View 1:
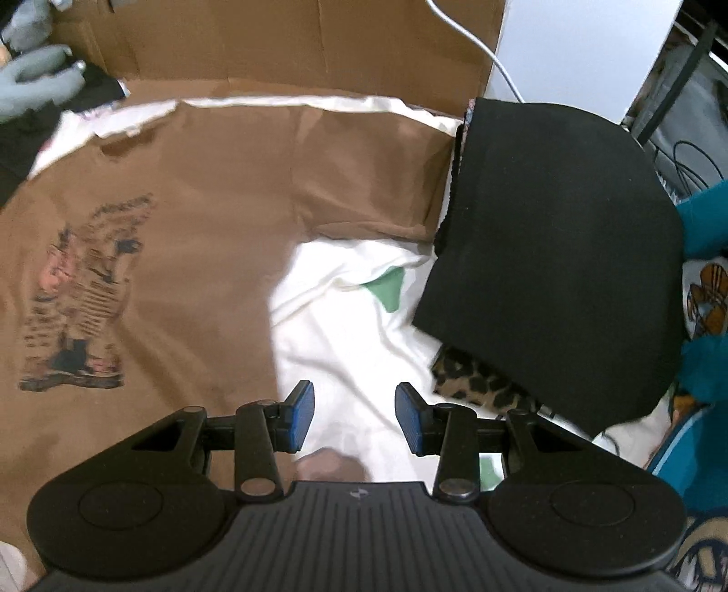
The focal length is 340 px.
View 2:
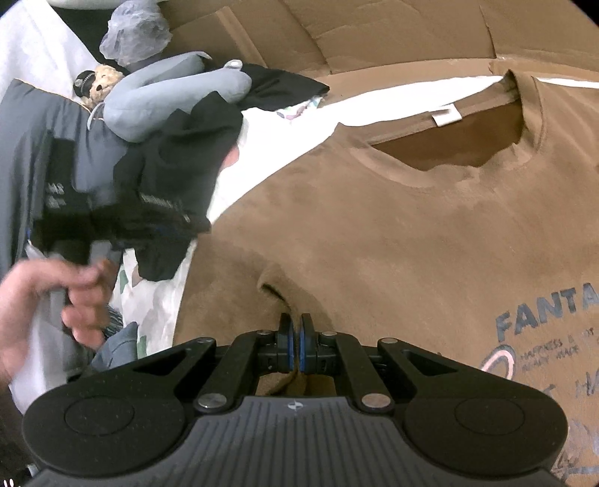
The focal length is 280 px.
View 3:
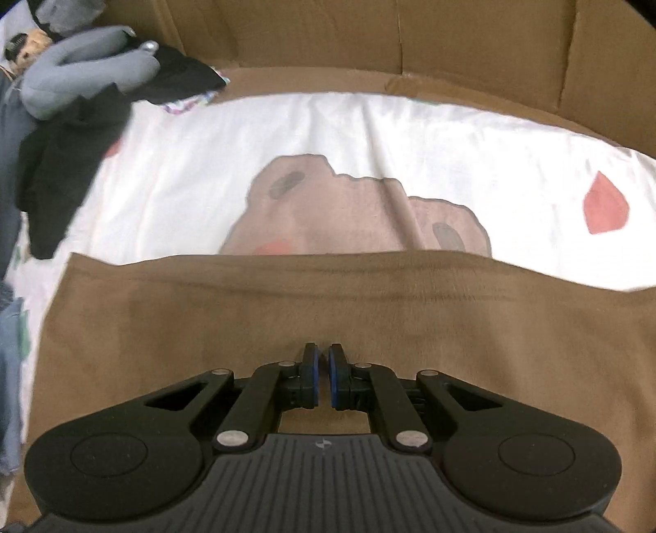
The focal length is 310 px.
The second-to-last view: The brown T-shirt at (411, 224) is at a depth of 17.7 centimeters.
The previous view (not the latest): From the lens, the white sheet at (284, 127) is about 33.3 centimeters away.
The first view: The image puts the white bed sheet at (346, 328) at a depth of 28.2 centimeters.
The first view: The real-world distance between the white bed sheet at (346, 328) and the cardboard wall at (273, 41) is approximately 47.0 centimeters.
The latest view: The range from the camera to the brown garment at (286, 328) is 17.9 centimeters.
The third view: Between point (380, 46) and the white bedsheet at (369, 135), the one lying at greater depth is point (380, 46).
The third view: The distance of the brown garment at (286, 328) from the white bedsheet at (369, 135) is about 17.6 centimeters.
